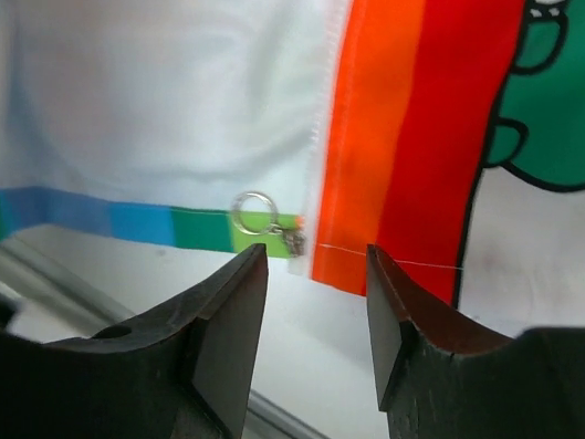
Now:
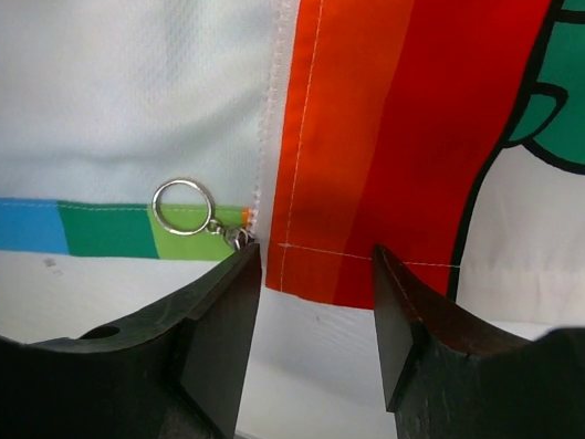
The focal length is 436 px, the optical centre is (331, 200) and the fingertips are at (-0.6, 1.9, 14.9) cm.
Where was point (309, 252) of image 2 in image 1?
[343, 252]
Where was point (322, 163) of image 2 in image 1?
[354, 182]
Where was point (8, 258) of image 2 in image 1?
[134, 247]
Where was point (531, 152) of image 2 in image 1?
[511, 172]
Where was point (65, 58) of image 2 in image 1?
[182, 107]
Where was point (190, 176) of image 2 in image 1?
[260, 190]
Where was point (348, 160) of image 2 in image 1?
[373, 180]
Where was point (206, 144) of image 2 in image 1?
[273, 167]
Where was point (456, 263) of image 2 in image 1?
[459, 266]
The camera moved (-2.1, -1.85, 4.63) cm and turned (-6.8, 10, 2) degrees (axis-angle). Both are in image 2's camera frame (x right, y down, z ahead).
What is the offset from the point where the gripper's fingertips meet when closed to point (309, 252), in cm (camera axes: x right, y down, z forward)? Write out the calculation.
Same point in image 1: (343, 252)
Lens distortion: small
Without the rotation = (343, 252) rotated by (6.8, -10, -2) degrees = (267, 201)
Disparity in y = 201 - 252 = -51 px
Pixels from centre = 201 - 200 = 1 px
Depth = (focal length * move down - pixels from centre * move ahead) / disparity = (436 * (-1.85) - 1 * 4.63) / (-51) = (-806.6 - 4.63) / (-51) = -811.23 / (-51) = 15.9 cm
Right of the camera = (x - centre x) * depth / focal length = (309 - 331) * 15.9 / 436 = -0.8 cm
Down from the camera = (y - centre y) * depth / focal length = (252 - 200) * 15.9 / 436 = 1.9 cm
From the fingertips = (right, down, depth) - fingertips = (-0.8, 1.9, 15.9) - (-0.6, 1.9, 14.9) = (-0.2, 0.0, 1.0) cm
Between the fingers? maybe
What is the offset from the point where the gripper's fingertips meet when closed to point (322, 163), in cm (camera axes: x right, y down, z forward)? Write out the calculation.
Same point in image 1: (354, 182)
Lens distortion: small
Without the rotation = (354, 182) rotated by (6.8, -10, -2) degrees = (276, 130)
Disparity in x = 276 - 322 = -46 px
Pixels from centre = 276 - 331 = -55 px
Depth = (focal length * move right - pixels from centre * move ahead) / disparity = (436 * (-2.1) - (-55) * 4.63) / (-46) = (-915.6 - (-254.65)) / (-46) = -660.95 / (-46) = 14.4 cm
Right of the camera = (x - centre x) * depth / focal length = (322 - 331) * 14.4 / 436 = -0.3 cm
Down from the camera = (y - centre y) * depth / focal length = (163 - 200) * 14.4 / 436 = -1.2 cm
From the fingertips = (right, down, depth) - fingertips = (-0.3, -1.2, 14.4) - (-0.6, 1.9, 14.9) = (0.3, -3.1, -0.5) cm
Between the fingers? no
